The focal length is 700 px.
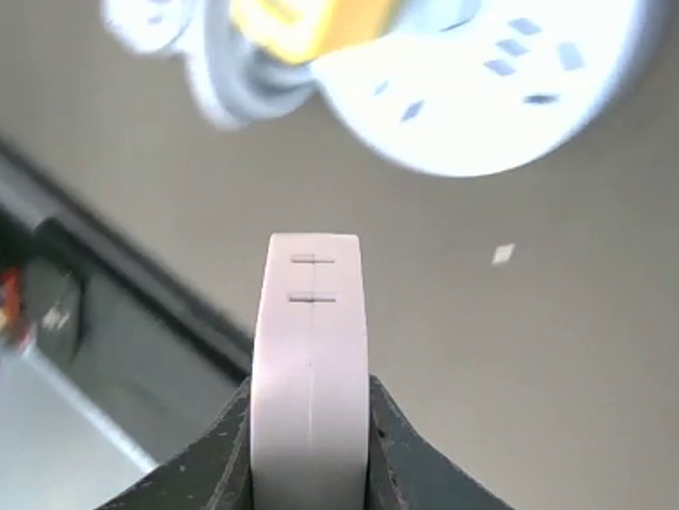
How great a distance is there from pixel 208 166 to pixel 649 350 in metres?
0.199

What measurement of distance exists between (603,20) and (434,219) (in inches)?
3.97

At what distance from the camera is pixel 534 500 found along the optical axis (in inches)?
11.18

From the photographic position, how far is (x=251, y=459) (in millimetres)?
96

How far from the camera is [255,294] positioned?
0.335 metres

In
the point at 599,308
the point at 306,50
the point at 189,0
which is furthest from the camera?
the point at 189,0

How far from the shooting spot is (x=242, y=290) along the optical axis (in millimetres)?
339

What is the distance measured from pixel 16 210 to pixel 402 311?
0.274 m

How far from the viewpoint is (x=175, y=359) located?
15.48 inches

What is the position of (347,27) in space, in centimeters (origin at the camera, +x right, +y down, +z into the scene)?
(0.2, -5.7, 17.9)

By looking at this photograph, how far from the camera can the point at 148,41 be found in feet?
0.894

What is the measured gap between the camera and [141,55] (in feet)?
1.041

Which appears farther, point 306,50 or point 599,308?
point 599,308

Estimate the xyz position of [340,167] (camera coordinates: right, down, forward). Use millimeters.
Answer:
(0, -34, 276)

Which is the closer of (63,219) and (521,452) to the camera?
(521,452)

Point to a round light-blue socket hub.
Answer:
(528, 39)

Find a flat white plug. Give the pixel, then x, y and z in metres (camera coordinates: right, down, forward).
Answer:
(311, 377), at (-0.004, 0.017, 0.096)

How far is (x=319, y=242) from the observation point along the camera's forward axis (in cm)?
12.5

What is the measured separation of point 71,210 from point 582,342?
0.294 m
